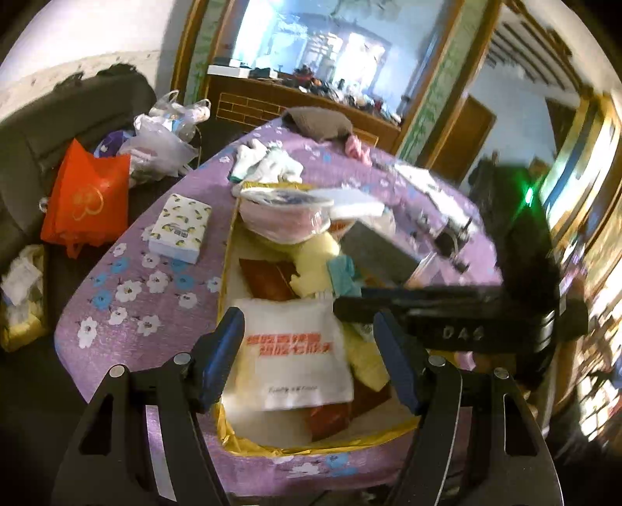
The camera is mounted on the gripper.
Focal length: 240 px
1. From the pink cloth at <356, 146>, how far is the gold-lined box at <248, 444> in m? Tell me briefly.
roughly 0.681 m
2. How much distance lies between the grey cushion at <315, 122> and the lemon-print tissue pack at <180, 228>, point to point in m? Tell me briefly.
Straight line: 0.543 m.
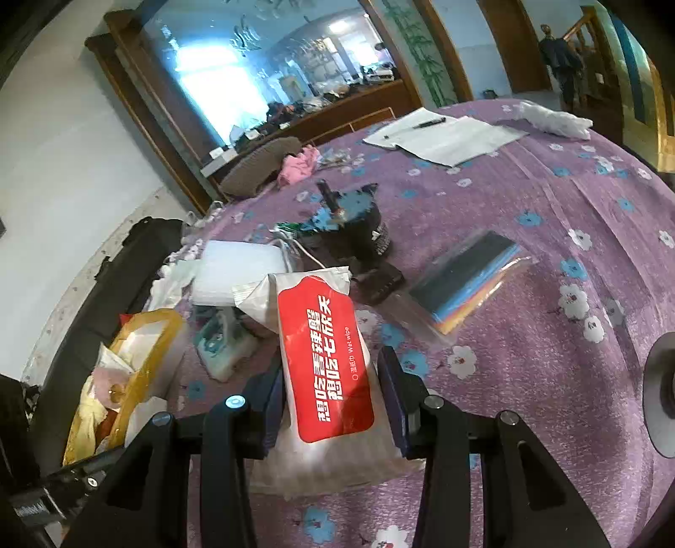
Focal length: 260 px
3. From the red-labelled wet wipe pack at <325, 358>, how far is the pen at <430, 123> in m? Tell me briefly.
roughly 0.541 m
4. How much distance lies between the black motor at <359, 219> and the white foam block at <236, 269>, point to point in m? Tell me briefly.
Straight line: 0.098 m.
